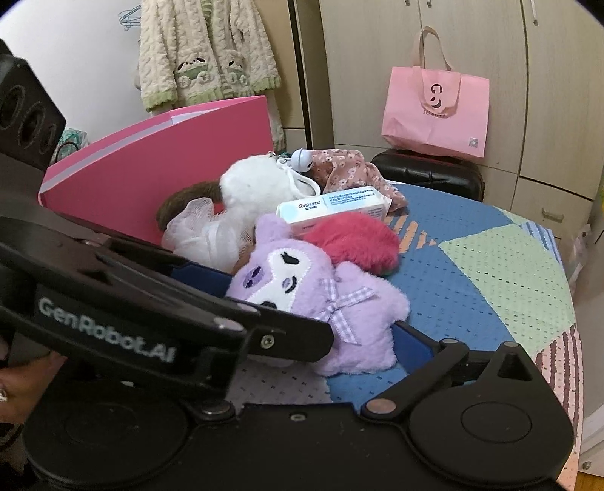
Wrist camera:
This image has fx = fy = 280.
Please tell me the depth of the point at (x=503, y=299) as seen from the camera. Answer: 6.2 inches
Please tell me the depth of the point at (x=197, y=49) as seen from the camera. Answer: 29.1 inches
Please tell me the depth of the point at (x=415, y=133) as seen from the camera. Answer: 27.6 inches
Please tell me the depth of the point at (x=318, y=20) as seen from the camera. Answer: 29.6 inches
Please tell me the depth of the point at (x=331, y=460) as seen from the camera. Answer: 1.7 inches
